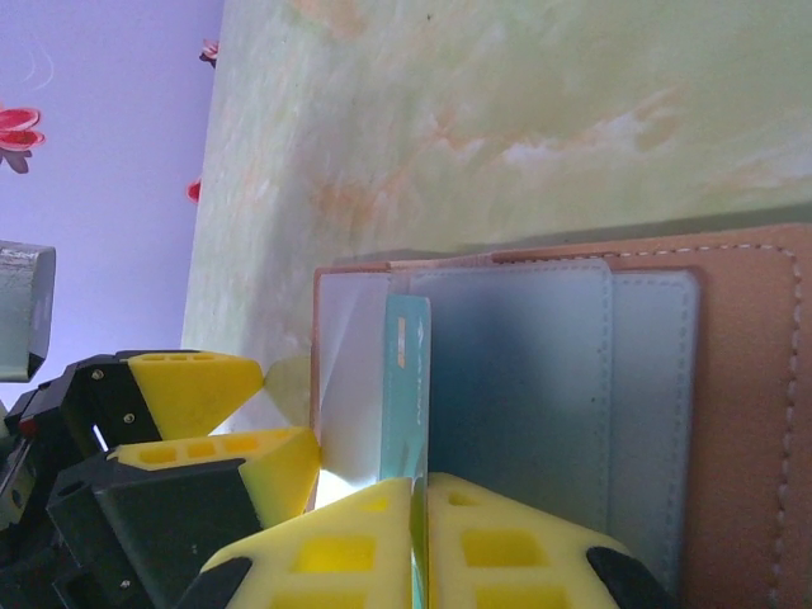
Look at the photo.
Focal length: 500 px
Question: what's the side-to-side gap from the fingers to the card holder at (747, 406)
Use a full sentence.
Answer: The lateral move that lines the hand up with the card holder at (747, 406) is 0.043 m to the right.

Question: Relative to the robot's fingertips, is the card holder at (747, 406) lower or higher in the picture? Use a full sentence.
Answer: The card holder at (747, 406) is higher in the picture.

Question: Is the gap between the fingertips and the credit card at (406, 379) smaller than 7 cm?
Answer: yes

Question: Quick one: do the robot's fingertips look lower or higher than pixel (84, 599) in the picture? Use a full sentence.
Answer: In the picture, the robot's fingertips appear higher than pixel (84, 599).

